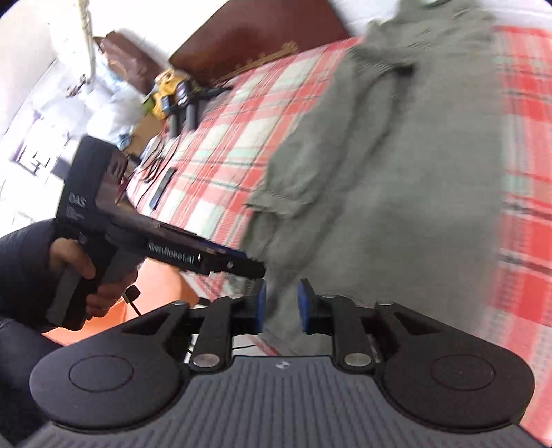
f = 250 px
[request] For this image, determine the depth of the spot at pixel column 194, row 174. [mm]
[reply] Its depth is about 608 mm.
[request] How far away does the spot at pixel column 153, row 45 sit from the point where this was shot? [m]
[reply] Looks like 0.892 m.
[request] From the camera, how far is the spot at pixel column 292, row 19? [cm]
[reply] I'd say 49.4 cm.
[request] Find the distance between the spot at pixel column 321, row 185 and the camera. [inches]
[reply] About 10.6 in.
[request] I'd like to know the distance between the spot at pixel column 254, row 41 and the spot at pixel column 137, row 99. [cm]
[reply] About 116.6 cm apart.
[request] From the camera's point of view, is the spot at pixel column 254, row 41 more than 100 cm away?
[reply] no
